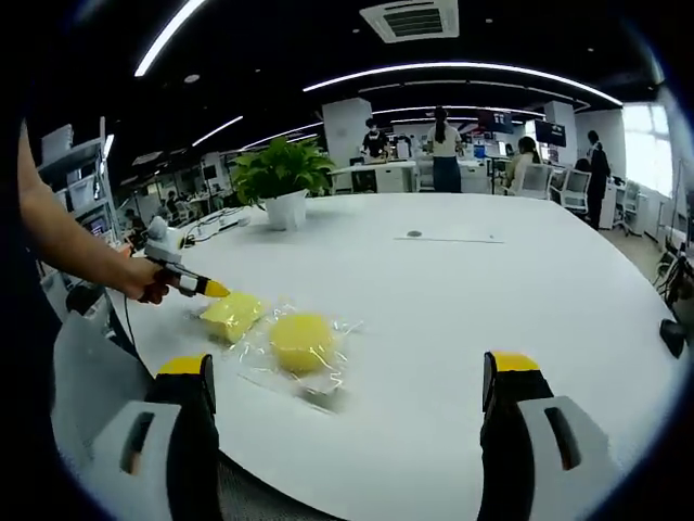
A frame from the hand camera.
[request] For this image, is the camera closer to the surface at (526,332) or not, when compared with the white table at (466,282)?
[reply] yes
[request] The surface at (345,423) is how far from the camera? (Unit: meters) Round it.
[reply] The depth is 0.18 m.
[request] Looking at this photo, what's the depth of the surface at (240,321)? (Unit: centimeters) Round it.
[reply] The surface at (240,321) sits about 32 cm away.
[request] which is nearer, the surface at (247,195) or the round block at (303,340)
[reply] It's the round block at (303,340).
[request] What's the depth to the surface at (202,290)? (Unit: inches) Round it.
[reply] I'd estimate 13 in.
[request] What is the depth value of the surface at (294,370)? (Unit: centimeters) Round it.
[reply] I'd estimate 25 cm.
